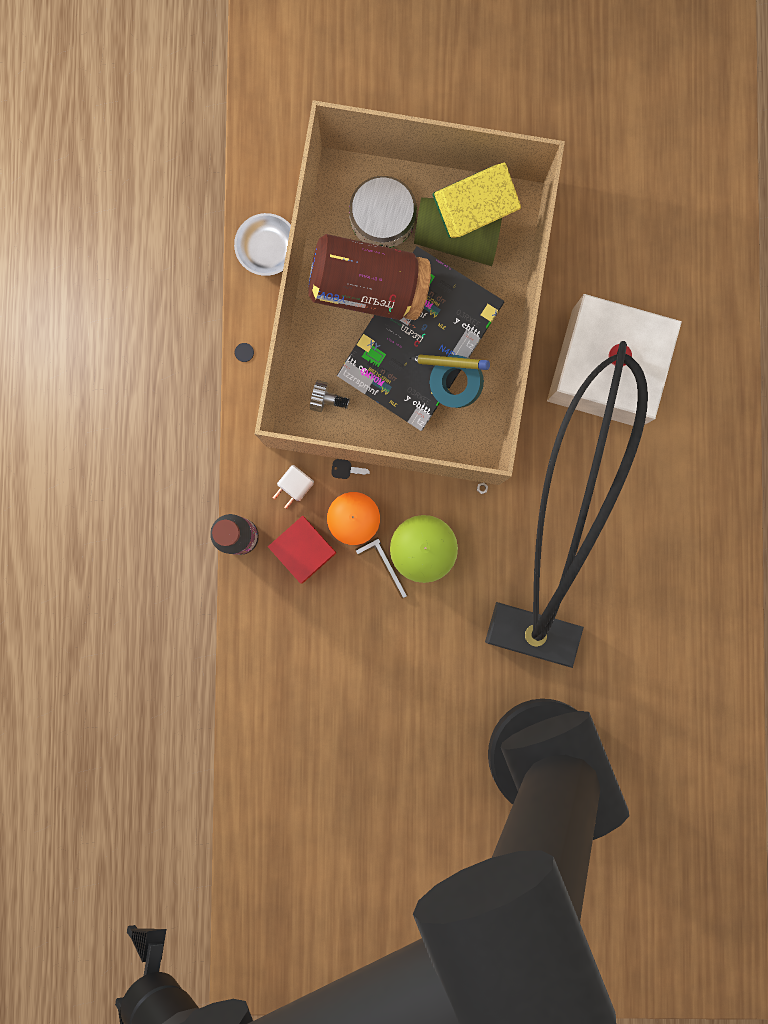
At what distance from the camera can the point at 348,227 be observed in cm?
129.7

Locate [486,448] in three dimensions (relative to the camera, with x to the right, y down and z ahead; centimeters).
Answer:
(13.0, -8.1, 128.1)

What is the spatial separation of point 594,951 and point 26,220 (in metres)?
1.590

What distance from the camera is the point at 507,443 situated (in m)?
1.217

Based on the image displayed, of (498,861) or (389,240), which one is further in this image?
(389,240)

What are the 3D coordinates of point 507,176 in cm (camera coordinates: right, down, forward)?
(14.4, -39.1, 117.7)

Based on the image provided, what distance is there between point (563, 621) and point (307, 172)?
62.6cm

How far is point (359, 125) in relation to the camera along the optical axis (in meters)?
1.221

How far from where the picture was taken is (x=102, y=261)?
191.1 cm

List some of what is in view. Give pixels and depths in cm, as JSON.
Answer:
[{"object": "can", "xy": [383, 211], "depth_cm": 126.2}, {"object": "sponge", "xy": [477, 200], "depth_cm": 117.4}]

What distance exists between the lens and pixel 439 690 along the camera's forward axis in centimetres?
126.6

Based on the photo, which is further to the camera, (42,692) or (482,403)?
(42,692)

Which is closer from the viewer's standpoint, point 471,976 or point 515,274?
point 471,976

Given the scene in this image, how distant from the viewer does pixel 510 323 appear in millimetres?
1290

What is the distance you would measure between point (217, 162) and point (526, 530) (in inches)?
42.00

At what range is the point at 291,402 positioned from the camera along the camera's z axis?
1.283m

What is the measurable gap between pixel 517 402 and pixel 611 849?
567 millimetres

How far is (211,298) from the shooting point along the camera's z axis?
1.907 meters
